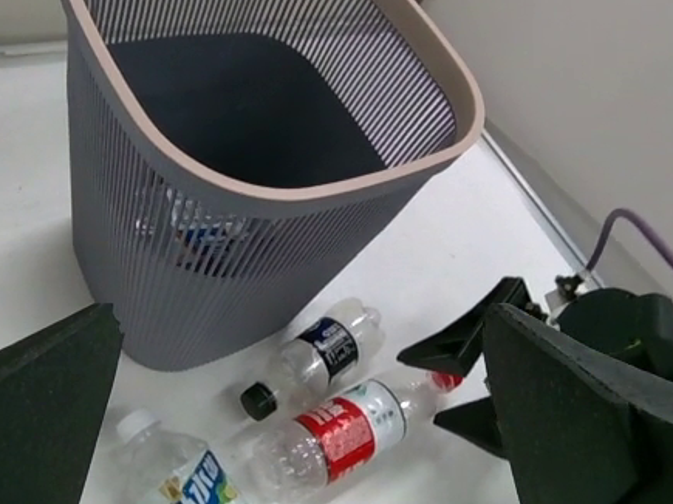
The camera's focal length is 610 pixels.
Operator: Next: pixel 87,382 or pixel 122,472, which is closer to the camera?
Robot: pixel 87,382
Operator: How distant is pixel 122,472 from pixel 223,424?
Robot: 9.2 cm
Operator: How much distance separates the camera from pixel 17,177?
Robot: 58.2 cm
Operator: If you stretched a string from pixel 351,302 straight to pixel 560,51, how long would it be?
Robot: 52.8 cm
